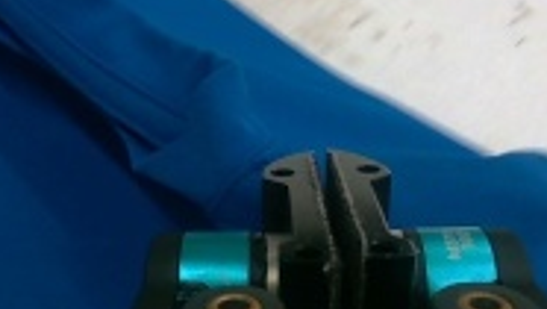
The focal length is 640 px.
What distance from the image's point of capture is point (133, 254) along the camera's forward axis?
0.577 feet

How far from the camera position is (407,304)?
0.084 meters

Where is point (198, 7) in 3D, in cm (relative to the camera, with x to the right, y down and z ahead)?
(-2.8, -5.4, 24.2)

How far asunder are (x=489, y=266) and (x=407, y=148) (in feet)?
0.375

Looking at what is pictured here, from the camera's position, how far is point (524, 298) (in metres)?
0.074

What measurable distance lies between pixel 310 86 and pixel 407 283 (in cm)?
14.0

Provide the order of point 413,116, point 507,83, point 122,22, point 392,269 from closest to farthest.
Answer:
point 392,269
point 122,22
point 413,116
point 507,83

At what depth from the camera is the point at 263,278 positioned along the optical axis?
0.086 metres

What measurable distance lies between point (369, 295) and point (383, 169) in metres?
0.033

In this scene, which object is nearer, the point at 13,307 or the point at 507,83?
the point at 13,307

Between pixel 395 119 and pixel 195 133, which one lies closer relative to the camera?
pixel 195 133

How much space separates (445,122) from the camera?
0.734 ft

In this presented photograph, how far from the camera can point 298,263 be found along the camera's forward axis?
0.082 m

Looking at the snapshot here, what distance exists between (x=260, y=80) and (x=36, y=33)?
71mm

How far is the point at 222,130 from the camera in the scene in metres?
0.168

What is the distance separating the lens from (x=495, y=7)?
273 millimetres

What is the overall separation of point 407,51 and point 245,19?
0.205 ft

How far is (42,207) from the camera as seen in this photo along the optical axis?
7.23 inches

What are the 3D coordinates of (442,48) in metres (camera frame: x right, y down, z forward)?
(0.065, -0.040, 0.251)

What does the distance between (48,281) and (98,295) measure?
0.57 inches

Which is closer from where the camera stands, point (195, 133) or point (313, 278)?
point (313, 278)

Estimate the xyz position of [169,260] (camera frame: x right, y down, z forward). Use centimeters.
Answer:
(-1.5, 1.5, 8.8)

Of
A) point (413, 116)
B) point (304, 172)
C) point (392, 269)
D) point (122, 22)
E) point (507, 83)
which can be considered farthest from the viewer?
point (507, 83)
